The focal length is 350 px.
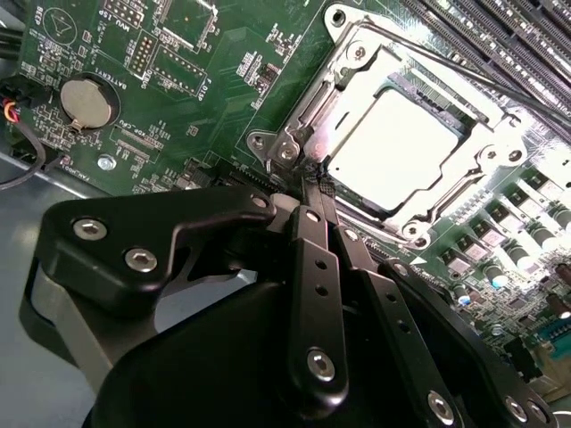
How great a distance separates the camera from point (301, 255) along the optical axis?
0.093 metres

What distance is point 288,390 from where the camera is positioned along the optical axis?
60 millimetres

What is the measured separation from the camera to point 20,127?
133mm

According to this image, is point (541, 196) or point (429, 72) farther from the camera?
point (541, 196)

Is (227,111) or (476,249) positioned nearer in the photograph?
(227,111)

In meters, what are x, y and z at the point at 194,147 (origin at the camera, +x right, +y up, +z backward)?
(-0.039, 0.028, -0.154)

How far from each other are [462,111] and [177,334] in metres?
0.132

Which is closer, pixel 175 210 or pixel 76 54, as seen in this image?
pixel 175 210

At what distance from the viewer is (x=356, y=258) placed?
0.110 m

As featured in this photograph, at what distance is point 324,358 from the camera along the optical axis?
0.215 ft

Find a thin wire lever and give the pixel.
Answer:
(428,55)

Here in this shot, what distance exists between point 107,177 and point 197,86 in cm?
6.4

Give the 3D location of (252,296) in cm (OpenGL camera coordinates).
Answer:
(-0.8, -2.0, -8.2)

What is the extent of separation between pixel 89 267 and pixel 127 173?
10.5 cm

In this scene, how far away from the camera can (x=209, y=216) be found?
94mm

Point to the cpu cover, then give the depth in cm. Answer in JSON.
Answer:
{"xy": [464, 111], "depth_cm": 13.4}

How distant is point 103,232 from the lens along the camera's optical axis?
75 mm

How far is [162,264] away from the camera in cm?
7.4

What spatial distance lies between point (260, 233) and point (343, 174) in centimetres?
5.6
